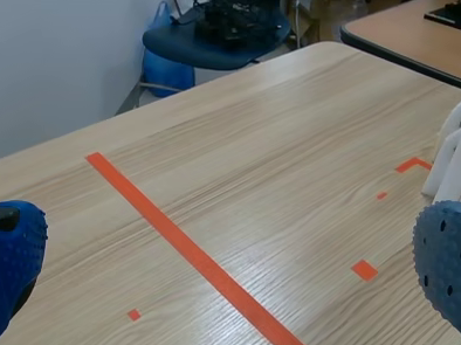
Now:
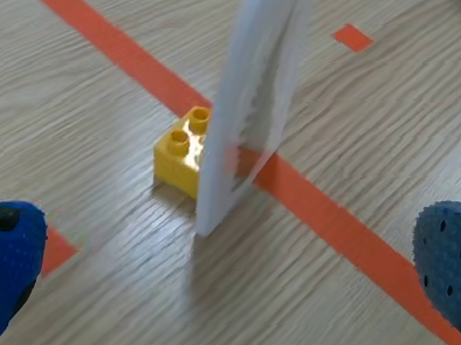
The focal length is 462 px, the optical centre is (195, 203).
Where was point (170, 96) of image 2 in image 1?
[249, 311]
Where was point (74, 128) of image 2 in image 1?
[194, 331]
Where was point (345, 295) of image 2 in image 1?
out of view
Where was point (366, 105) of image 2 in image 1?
[371, 319]
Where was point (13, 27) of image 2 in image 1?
[157, 263]
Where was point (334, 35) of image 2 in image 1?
[352, 268]
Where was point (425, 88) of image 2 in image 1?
[412, 307]
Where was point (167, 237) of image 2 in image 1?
out of view
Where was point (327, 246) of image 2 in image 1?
out of view
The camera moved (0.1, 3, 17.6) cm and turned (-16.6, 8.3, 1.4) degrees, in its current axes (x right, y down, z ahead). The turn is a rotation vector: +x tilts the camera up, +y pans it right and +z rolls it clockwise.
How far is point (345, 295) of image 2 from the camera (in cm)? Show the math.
In image 1: out of view, so can't triangulate
Depth ~ 18.4 cm
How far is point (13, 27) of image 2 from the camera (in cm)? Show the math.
In image 1: (157, 263)
Lens distortion: small
With the camera's turn undone = (157, 263) rotated by (16.6, -8.3, -1.4) degrees = (87, 130)
Disparity in y = 130 - 27 = 103 px
Pixels from centre = 130 - 203 = -73 px
Depth = (focal length * move down - pixels from centre * move ahead) / disparity = (462 * 3 - (-73) * 17.6) / 103 = (1386 - (-1284.8)) / 103 = 2670.8 / 103 = 25.9 cm
